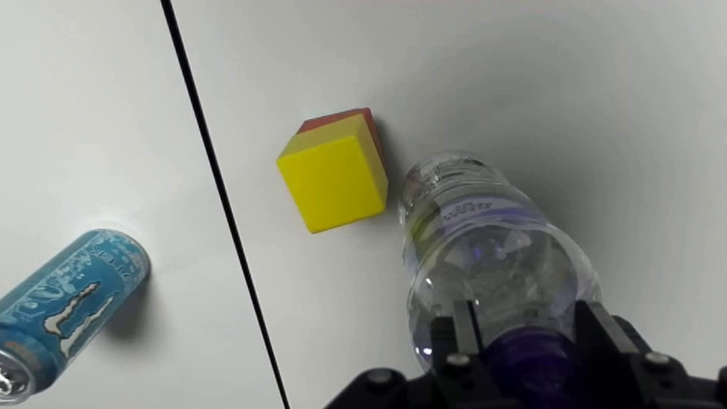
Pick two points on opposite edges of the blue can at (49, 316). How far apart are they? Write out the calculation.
True size ≈ 6.5 cm
Edges: (22, 282), (78, 352)
Apparent size = √((78 - 22)² + (352 - 282)²) = 90 px
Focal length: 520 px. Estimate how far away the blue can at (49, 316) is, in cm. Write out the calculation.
Distance from the camera = focal length × true size / apparent size = 520 × 6.5 / 90 = 37.6 cm
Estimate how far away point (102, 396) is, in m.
0.590
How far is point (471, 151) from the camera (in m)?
0.447
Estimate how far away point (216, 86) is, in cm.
41.6
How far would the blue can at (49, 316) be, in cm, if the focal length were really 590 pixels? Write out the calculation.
Distance from the camera = focal length × true size / apparent size = 590 × 6.5 / 90 = 42.6 cm
